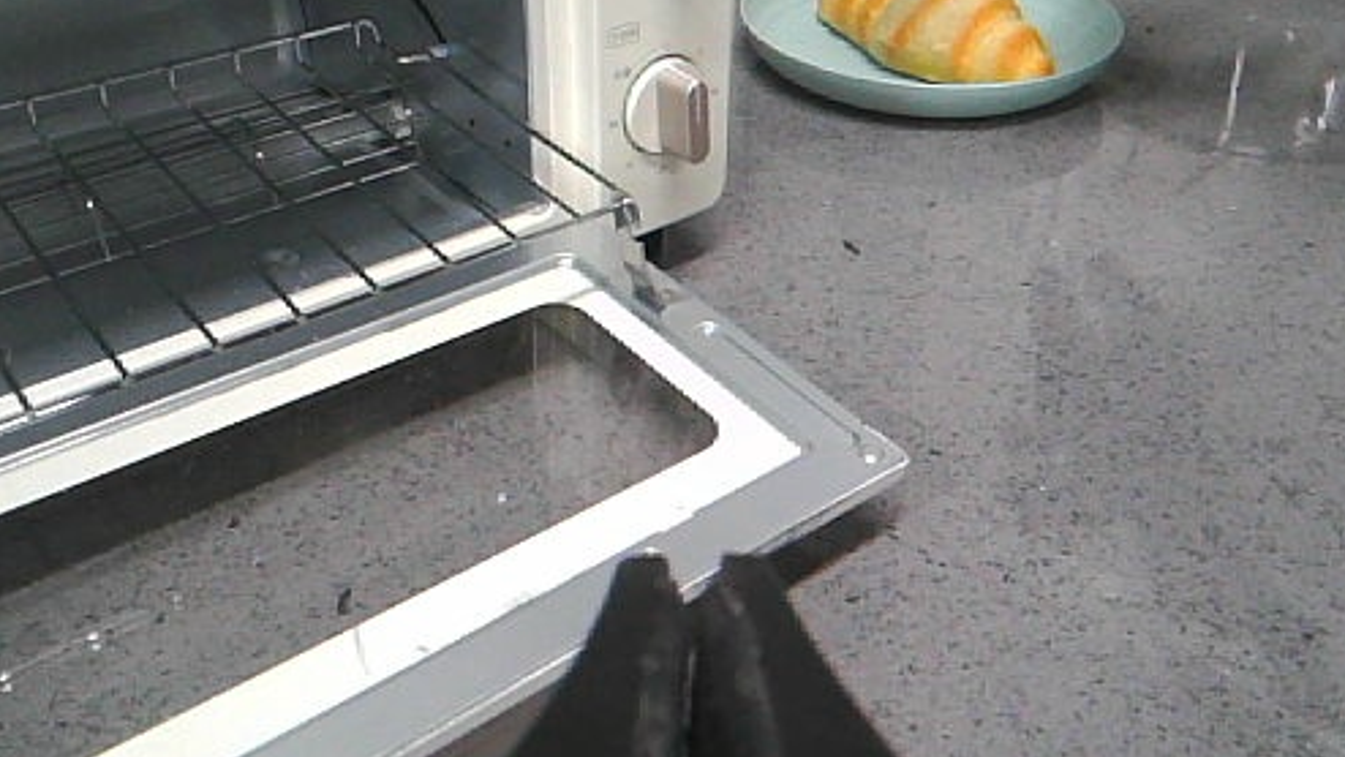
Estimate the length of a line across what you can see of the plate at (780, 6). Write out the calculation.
Physical size ≈ 18.9 cm
Opposite edges: (750, 34), (1123, 34)
Apparent size = 1123 − 750 = 373 px
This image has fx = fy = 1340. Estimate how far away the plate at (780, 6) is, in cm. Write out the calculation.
Depth = focal length × physical size ÷ apparent size = 1340 × 18.9 ÷ 373 = 67.9 cm
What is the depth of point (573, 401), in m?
0.456
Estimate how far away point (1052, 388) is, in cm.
46.5
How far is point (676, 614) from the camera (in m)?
0.099
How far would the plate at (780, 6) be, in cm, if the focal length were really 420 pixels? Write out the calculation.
Depth = focal length × physical size ÷ apparent size = 420 × 18.9 ÷ 373 = 21.3 cm
